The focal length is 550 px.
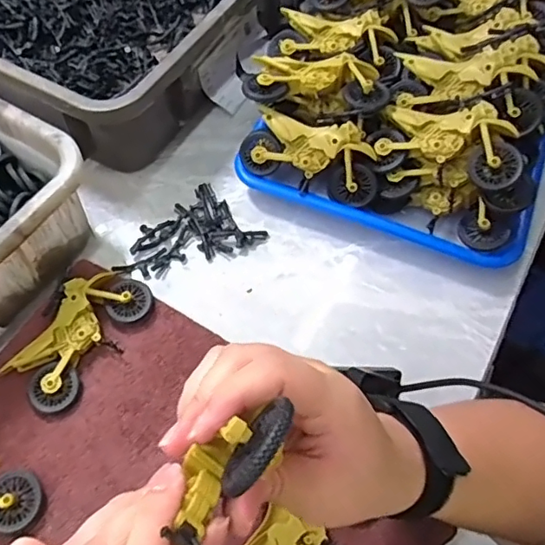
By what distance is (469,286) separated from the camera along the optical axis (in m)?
0.464

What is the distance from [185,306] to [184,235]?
68mm

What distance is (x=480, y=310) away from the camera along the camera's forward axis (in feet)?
1.483

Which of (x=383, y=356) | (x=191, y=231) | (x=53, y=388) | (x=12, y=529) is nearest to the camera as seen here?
(x=12, y=529)

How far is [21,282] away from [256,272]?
0.625 feet

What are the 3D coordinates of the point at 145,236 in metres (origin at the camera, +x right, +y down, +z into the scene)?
(-0.112, -0.032, 0.470)

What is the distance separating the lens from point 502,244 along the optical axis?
0.435 meters

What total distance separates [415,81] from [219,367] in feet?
1.097

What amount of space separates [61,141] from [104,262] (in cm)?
11.2

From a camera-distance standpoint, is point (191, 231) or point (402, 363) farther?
point (191, 231)

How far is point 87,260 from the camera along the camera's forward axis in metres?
0.462

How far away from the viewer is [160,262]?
462 mm

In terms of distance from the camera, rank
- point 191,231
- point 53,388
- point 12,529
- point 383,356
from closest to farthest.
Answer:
point 12,529 → point 53,388 → point 383,356 → point 191,231

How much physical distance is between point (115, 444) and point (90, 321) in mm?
94

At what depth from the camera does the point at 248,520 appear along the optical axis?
216mm

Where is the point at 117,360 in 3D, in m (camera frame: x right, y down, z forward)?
(-0.120, 0.067, 0.418)

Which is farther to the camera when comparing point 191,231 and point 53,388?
point 191,231

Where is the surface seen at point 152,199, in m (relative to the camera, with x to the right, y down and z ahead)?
(-0.112, -0.068, 0.496)

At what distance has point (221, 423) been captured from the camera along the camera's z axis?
213 millimetres

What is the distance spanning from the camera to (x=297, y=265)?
1.537 feet

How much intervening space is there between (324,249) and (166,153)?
0.604 ft

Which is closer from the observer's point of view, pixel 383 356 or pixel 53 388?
pixel 53 388

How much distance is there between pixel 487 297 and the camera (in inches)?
18.02
